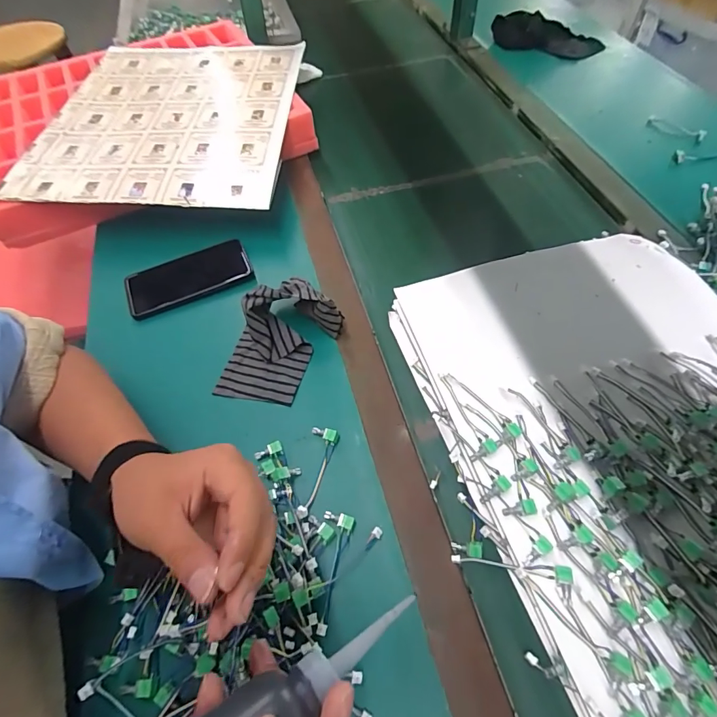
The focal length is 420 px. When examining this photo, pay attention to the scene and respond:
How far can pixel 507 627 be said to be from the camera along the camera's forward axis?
0.354 metres

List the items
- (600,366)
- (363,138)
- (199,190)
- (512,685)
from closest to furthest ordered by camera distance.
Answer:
(512,685)
(600,366)
(199,190)
(363,138)

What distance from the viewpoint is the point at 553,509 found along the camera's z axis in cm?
36.4

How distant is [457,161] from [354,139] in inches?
8.72

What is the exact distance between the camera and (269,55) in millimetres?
806

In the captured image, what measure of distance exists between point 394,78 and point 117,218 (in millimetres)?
652

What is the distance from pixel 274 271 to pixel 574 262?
0.397m

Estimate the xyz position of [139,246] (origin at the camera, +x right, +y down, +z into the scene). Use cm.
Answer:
(-32.2, -16.5, 61.6)

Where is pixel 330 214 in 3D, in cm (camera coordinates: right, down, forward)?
(-4.6, -23.5, 68.3)

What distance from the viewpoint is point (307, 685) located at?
0.722 ft

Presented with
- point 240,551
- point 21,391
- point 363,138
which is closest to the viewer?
point 240,551

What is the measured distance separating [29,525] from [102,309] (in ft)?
1.320

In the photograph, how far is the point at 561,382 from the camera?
0.422m

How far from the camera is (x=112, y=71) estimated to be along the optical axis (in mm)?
795

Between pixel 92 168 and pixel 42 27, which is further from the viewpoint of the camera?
pixel 42 27

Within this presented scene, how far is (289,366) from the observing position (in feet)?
1.617

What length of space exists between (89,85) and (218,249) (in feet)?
1.578

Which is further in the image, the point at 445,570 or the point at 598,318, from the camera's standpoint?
the point at 598,318

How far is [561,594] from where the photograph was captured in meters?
0.334

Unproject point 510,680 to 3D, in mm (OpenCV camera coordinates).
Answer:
(121, 255, 332)

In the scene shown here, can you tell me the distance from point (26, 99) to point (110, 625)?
2.958 feet

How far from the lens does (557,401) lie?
0.414 m

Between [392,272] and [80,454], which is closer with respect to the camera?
[80,454]
